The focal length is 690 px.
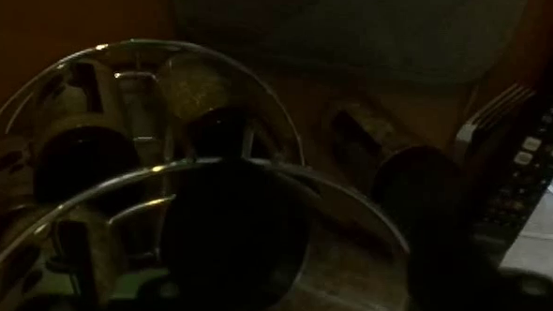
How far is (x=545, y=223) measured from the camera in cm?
168.6

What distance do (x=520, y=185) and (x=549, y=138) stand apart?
0.112 ft

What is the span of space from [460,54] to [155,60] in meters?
0.185

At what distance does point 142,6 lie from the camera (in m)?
0.350

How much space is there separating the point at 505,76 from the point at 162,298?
1.199ft

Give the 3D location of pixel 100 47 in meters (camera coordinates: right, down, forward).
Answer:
(-0.089, -0.055, 0.341)

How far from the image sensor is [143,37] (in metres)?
0.356

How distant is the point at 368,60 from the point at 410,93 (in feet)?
0.135

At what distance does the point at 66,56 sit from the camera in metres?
0.347

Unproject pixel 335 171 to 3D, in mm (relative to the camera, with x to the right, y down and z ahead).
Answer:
(35, 10, 429)

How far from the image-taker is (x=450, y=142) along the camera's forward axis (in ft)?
1.487

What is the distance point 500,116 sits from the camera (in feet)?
1.463

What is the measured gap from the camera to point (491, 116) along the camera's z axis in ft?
1.463

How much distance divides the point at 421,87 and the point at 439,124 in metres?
0.031

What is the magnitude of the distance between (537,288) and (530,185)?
0.346m

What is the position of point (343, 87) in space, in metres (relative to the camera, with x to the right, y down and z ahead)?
(0.038, -0.039, 0.408)

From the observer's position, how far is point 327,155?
411mm

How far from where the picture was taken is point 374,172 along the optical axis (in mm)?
354
